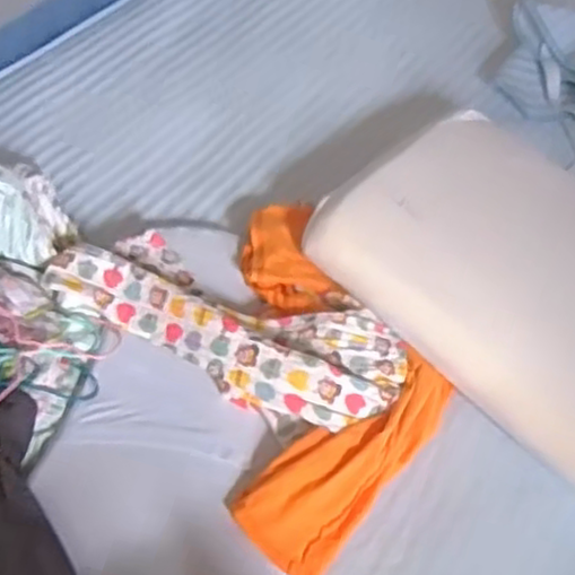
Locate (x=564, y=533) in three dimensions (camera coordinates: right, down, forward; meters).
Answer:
(0.315, 0.281, 0.859)

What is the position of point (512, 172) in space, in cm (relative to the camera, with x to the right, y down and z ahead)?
(28.9, -14.8, 100.6)

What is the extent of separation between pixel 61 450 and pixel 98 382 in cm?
9.2

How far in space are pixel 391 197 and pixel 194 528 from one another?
0.46 metres

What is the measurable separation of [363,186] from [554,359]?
1.061ft

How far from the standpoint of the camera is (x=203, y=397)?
901mm

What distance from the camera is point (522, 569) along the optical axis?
2.761 ft

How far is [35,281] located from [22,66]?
446 millimetres

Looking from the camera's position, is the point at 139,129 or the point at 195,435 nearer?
the point at 195,435

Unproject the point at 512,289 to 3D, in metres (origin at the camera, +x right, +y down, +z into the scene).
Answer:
(0.273, 0.002, 0.942)

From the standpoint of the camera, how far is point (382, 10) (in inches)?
54.93

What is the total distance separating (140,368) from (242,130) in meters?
0.49

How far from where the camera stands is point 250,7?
1386 mm

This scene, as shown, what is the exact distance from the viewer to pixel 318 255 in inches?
38.97

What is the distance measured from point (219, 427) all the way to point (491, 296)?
0.36 m

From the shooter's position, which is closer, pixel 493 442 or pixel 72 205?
pixel 493 442

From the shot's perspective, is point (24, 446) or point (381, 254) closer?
point (24, 446)

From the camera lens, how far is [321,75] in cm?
132.6

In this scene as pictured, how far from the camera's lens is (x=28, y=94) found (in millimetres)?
1242

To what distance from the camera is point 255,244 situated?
1.02m

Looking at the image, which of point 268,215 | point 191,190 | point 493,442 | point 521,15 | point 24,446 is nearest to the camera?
point 24,446

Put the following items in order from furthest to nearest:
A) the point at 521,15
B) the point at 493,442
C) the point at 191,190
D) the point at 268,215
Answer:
1. the point at 521,15
2. the point at 191,190
3. the point at 268,215
4. the point at 493,442

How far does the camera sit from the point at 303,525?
2.669ft
